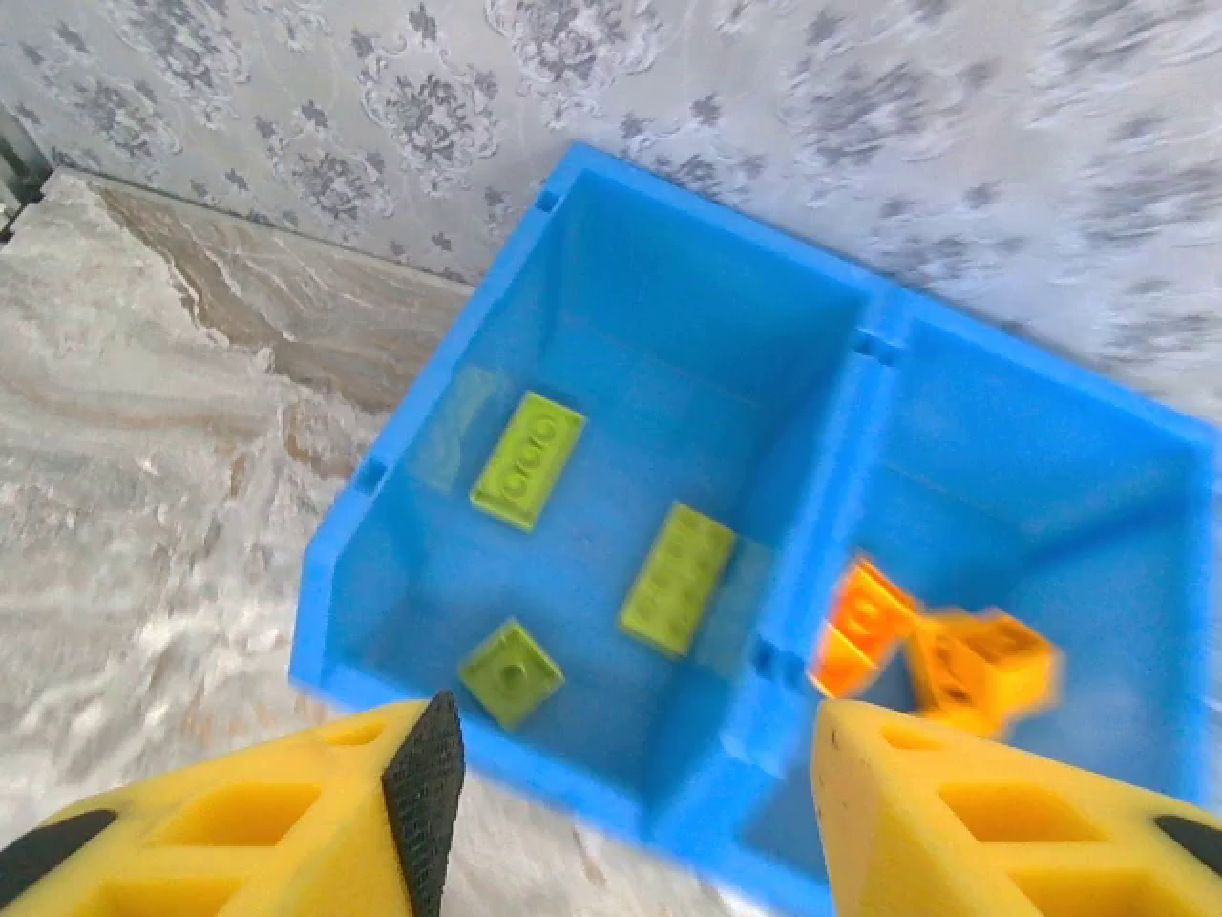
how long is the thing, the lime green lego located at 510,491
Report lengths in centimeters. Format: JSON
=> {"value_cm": 6.4}
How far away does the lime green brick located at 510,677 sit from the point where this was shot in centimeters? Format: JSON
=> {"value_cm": 31.3}
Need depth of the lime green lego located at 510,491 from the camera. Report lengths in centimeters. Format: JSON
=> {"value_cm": 35.8}
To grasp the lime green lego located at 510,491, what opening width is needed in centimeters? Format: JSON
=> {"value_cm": 3.2}
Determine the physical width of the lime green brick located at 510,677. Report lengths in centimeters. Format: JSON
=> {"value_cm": 3.3}
